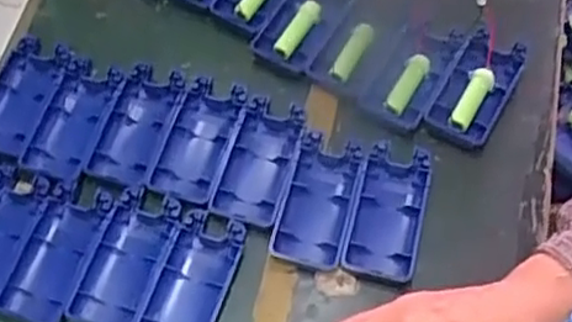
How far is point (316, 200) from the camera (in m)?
0.508
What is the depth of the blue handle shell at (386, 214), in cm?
51.3
